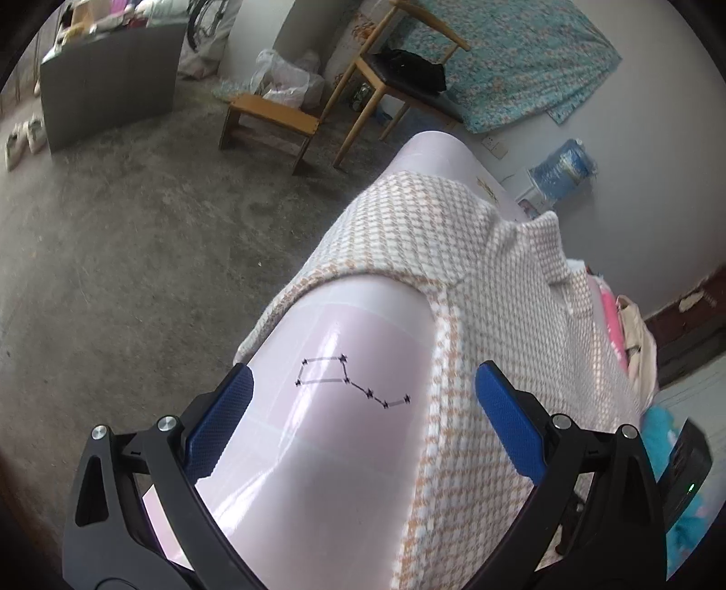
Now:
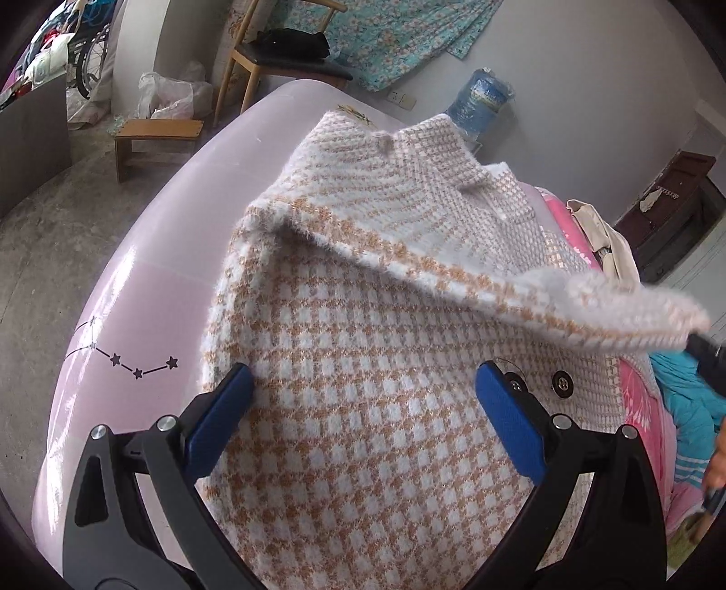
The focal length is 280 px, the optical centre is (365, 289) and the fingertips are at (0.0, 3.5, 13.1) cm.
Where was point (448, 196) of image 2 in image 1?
[542, 292]
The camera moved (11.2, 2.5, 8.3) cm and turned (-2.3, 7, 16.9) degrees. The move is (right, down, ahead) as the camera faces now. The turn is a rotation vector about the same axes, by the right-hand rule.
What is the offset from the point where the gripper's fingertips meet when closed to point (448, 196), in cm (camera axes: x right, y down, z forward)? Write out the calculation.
Match in image 1: (542, 292)
Lens distortion: too large to triangulate
Depth ≈ 29.4 cm
Right of the camera ≈ 9.4 cm
Down from the camera ≈ -10.5 cm
Offset = (right, down, depth) − fingertips = (9.4, -10.5, 29.4) − (0.0, 3.5, 13.1) = (9.4, -14.0, 16.3) cm
Between the fingers? no
